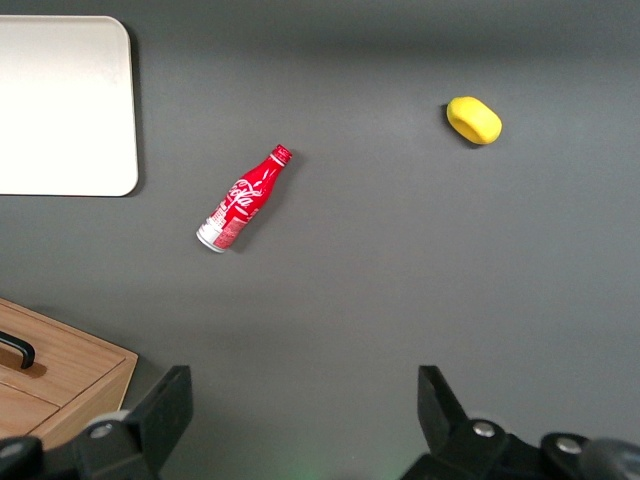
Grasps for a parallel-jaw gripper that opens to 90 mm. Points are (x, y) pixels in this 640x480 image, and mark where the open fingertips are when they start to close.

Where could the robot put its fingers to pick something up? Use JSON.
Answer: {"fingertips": [[230, 182], [267, 212]]}

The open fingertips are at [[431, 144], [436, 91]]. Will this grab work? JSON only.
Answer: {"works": false, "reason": "misses"}

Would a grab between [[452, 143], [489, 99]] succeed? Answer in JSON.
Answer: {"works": true}

